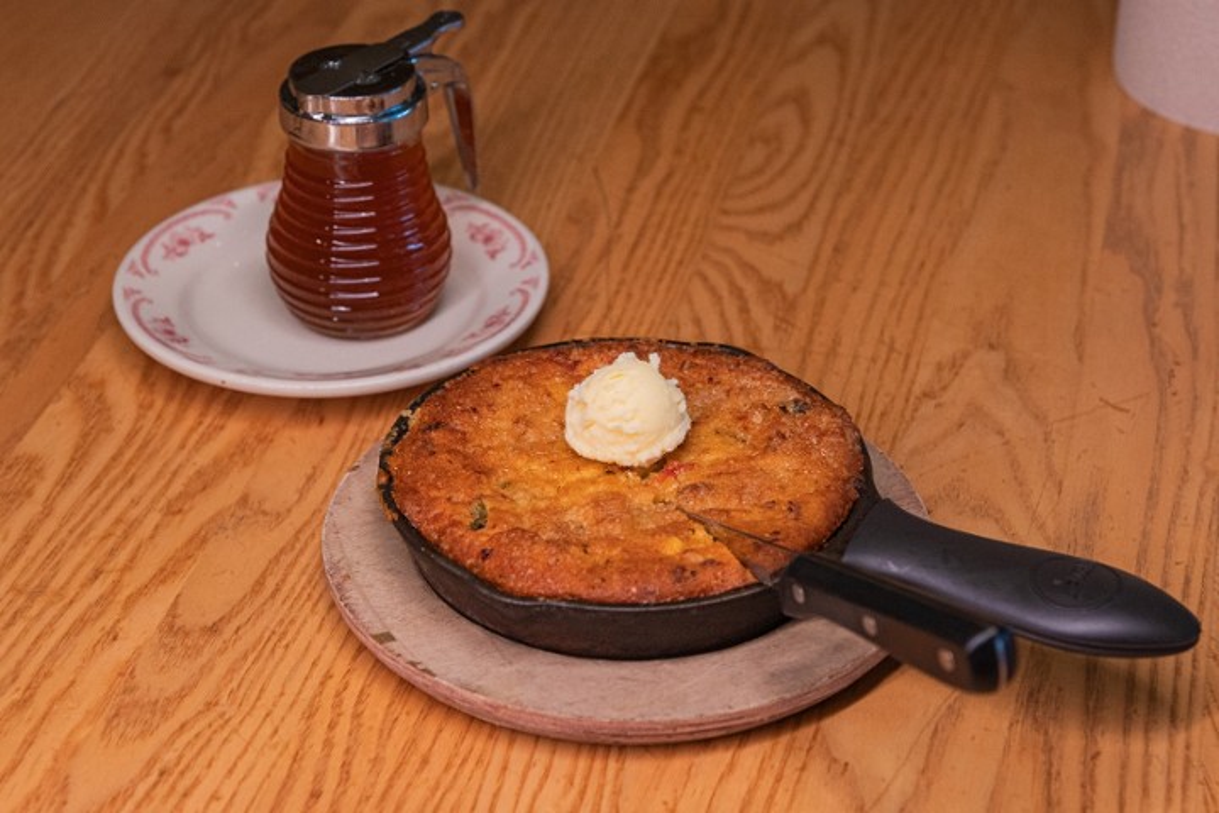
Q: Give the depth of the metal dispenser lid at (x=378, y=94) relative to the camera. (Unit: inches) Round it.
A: The metal dispenser lid at (x=378, y=94) sits about 38 in away.
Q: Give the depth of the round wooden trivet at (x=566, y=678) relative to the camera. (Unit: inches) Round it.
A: The round wooden trivet at (x=566, y=678) sits about 32 in away.
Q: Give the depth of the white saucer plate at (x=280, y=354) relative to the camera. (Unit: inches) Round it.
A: The white saucer plate at (x=280, y=354) sits about 40 in away.
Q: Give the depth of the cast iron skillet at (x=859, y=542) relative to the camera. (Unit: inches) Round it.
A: The cast iron skillet at (x=859, y=542) sits about 33 in away.
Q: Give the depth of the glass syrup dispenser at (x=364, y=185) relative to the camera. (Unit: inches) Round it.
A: The glass syrup dispenser at (x=364, y=185) sits about 39 in away.
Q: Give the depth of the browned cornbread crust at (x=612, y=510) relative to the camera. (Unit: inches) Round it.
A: The browned cornbread crust at (x=612, y=510) sits about 34 in away.
